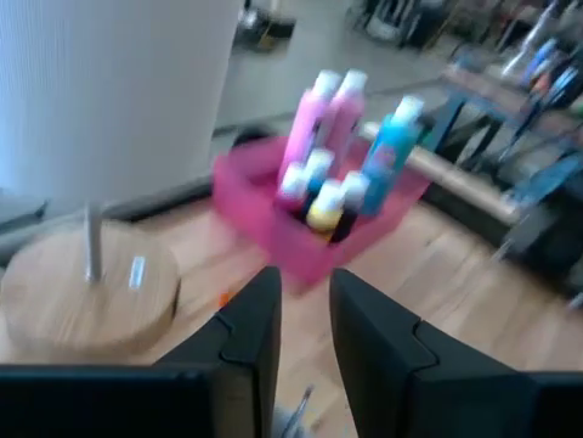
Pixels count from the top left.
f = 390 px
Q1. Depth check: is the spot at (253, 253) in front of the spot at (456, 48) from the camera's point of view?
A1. yes

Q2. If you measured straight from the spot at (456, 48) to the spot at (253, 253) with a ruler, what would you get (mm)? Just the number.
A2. 5745

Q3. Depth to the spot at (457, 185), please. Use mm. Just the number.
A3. 712

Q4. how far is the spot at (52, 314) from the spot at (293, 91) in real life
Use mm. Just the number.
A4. 3386

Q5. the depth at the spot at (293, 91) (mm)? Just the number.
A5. 3455

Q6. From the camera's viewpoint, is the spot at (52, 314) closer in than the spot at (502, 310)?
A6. yes

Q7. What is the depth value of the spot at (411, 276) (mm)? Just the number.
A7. 497

